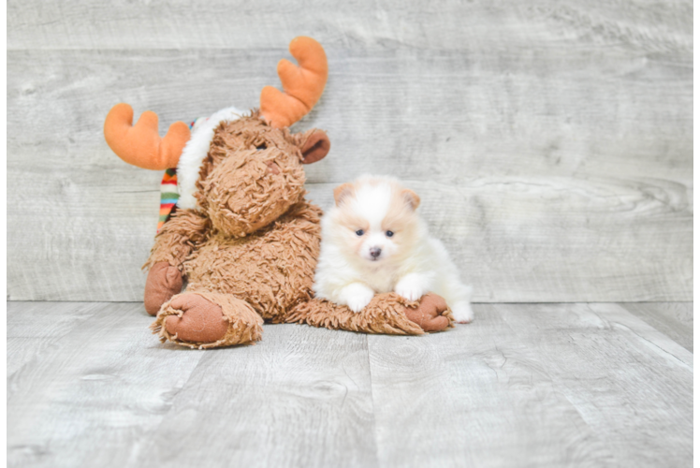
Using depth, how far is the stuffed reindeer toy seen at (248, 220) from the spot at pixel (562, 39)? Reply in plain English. approx 0.499 meters
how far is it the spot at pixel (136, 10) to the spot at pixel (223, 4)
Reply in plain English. About 0.115 meters, straight-line.
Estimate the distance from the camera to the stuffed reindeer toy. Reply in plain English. Close to 0.992 meters.
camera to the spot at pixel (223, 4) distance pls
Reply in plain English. Somewhere near 1.109 meters.
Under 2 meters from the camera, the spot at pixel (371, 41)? yep
